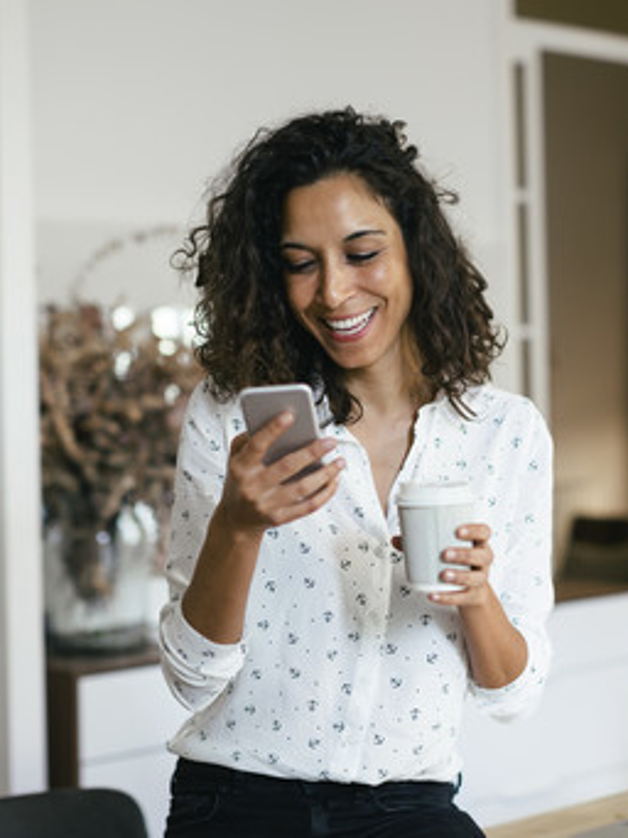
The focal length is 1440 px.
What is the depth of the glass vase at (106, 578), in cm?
305.3
